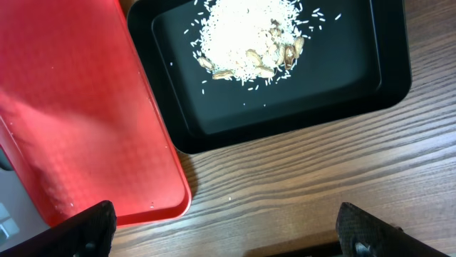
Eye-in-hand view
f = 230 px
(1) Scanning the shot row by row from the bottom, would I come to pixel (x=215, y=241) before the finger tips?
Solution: yes
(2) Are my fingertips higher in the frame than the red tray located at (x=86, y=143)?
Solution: no
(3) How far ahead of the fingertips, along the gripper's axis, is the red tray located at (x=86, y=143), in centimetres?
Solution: around 24.7 centimetres
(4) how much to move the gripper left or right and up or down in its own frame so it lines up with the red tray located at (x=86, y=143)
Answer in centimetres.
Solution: left: 22.2 centimetres, then down: 10.1 centimetres
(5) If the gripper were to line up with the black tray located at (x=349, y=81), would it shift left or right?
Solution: right
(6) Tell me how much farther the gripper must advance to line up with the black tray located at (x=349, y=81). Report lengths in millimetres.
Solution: around 198 millimetres
